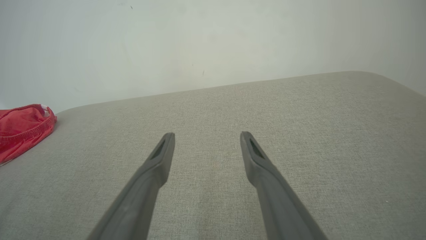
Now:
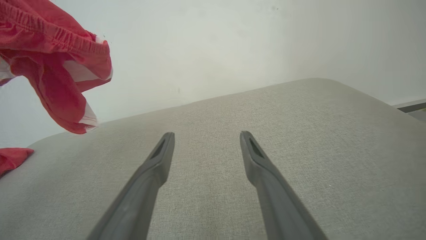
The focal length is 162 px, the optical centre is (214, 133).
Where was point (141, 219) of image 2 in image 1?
on the gripper
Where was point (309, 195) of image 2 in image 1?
[361, 210]
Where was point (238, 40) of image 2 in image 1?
[277, 20]
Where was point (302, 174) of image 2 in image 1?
[352, 183]
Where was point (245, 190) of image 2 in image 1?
hidden
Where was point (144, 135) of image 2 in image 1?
[167, 116]
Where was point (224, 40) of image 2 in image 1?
[260, 19]
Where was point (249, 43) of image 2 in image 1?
[289, 25]
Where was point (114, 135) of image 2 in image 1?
[137, 113]
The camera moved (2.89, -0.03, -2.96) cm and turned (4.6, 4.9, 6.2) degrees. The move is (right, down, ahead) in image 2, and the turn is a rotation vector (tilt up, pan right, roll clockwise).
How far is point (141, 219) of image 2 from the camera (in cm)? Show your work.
In image 1: it moves with the camera, so can't triangulate
Depth ≈ 6.3 cm
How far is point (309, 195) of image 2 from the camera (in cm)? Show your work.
In image 1: (361, 210)
Lens distortion: too large to triangulate
Depth ≈ 19.6 cm
